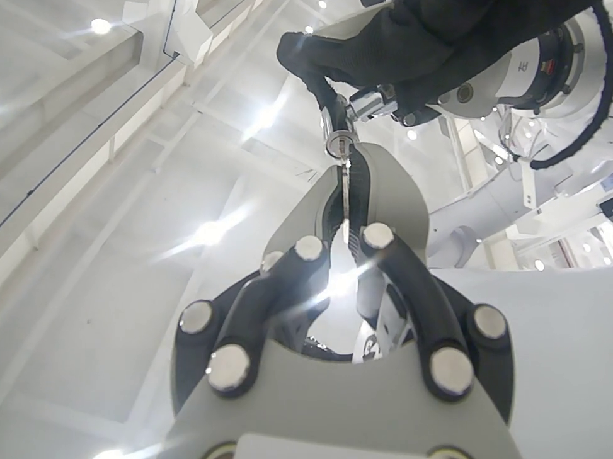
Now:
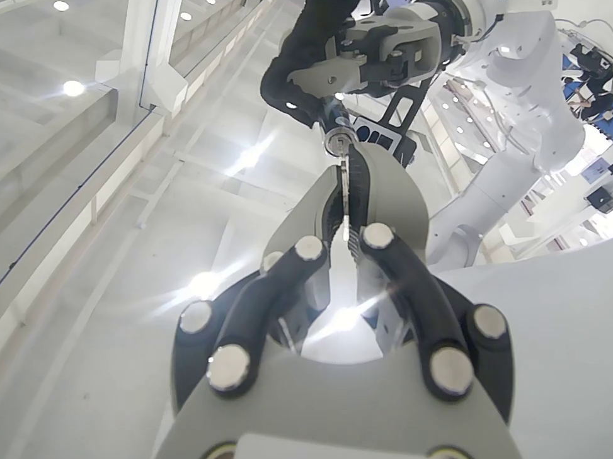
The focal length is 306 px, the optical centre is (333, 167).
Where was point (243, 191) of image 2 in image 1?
[256, 150]
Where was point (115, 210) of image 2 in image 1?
[132, 153]
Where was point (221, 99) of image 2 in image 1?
[245, 54]
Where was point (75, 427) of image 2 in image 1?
[77, 348]
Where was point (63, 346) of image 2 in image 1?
[72, 273]
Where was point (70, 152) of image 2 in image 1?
[93, 91]
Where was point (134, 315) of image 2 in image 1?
[141, 253]
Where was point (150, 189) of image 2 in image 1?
[167, 136]
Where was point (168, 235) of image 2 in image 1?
[180, 183]
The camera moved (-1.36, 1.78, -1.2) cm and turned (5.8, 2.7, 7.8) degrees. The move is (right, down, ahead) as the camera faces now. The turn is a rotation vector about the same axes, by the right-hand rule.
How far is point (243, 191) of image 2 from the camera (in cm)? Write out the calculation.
Match in image 1: (256, 150)
Lens distortion: small
Corrected for the turn = (256, 150) rotated by (-5.8, -2.7, -7.8) degrees = (241, 193)
Parallax in x = 241 - 243 = -2 px, too small to triangulate
Depth ≈ 411.3 cm
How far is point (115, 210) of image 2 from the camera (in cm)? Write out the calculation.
Match in image 1: (132, 153)
Lens distortion: too large to triangulate
Depth ≈ 346.6 cm
